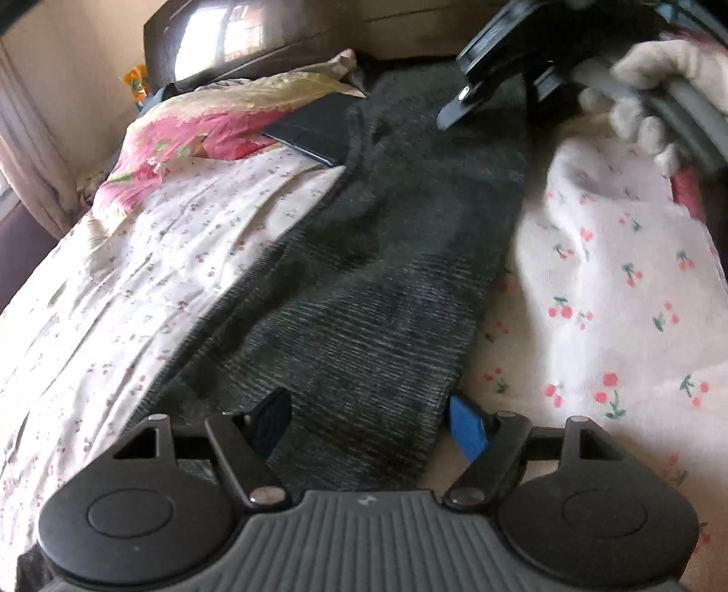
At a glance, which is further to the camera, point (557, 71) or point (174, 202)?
point (174, 202)

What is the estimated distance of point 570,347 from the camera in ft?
0.438

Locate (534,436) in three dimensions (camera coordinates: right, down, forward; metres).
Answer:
(0.049, 0.035, 0.086)

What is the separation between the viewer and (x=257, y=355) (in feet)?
0.613

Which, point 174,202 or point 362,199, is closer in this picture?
point 362,199

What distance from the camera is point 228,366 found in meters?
0.186

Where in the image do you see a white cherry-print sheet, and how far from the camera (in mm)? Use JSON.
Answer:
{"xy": [614, 296], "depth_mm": 117}

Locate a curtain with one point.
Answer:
(31, 150)

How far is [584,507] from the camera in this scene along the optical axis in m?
0.049

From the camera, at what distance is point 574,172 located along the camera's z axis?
183 mm

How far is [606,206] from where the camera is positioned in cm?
13.8

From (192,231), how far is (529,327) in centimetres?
38.1

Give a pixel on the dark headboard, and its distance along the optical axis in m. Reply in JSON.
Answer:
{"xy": [235, 40], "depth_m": 0.662}

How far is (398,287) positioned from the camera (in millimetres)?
193

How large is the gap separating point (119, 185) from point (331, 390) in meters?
0.776

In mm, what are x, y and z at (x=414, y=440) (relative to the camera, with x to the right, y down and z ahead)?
(21, 53, 137)

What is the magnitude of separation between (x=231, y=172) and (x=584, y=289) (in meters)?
0.478

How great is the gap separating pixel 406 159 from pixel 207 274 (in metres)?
0.212

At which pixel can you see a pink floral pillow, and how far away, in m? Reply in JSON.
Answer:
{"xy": [192, 132], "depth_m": 0.522}

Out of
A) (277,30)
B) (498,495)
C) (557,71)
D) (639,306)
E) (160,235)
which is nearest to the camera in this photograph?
(498,495)

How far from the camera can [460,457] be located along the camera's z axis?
0.429 ft
